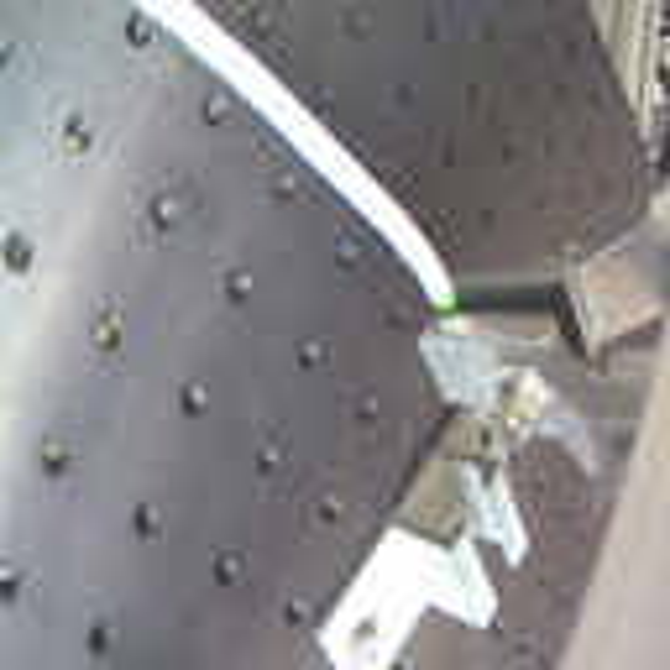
Prompt: Tell me the distance from the camera to the spot at pixel (102, 332). Measure in cm. Just the number.
Response: 11.4

Prompt: Tell me the distance from the camera to the spot at pixel (7, 599). Measure in cm. Just the number.
Response: 9.9

Prompt: Tell me the distance from the camera to the spot at pixel (369, 86). Measure in cm. Just the number.
Response: 15.8

Prompt: Tell me the distance from the camera to the spot at pixel (149, 358). Measure in cm. Just the number.
Response: 11.9

